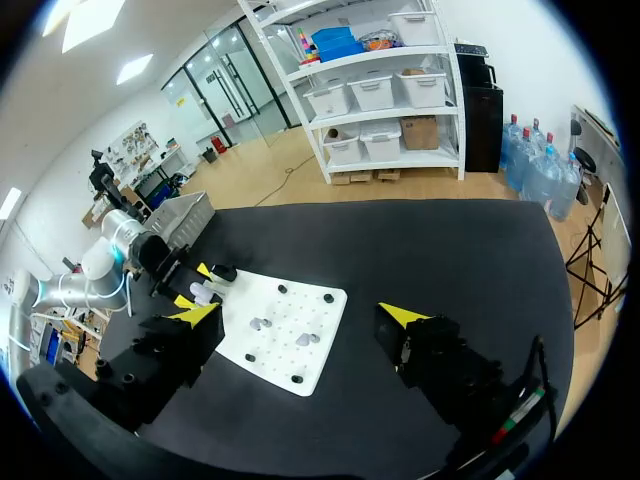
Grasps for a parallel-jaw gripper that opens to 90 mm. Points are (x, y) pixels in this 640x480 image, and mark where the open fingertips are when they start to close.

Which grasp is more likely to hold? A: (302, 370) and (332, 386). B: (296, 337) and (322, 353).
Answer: B

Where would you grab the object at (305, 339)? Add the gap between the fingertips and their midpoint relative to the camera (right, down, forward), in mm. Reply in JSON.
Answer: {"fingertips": [[295, 335], [325, 352]], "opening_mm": 52, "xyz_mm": [4, 145, 251]}

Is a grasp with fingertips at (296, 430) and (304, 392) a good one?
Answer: No

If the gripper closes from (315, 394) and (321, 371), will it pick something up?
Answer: No

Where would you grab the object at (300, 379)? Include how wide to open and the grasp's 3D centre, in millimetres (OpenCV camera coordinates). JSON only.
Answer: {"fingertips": [[294, 390], [299, 368]], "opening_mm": 33, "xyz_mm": [-12, 186, 222]}

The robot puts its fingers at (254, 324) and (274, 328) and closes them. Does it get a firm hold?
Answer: Yes

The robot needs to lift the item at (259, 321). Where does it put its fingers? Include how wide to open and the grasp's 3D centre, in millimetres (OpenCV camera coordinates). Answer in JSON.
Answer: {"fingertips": [[261, 338], [266, 316]], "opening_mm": 36, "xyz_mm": [-63, 138, 286]}

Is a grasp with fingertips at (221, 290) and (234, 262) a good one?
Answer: Yes

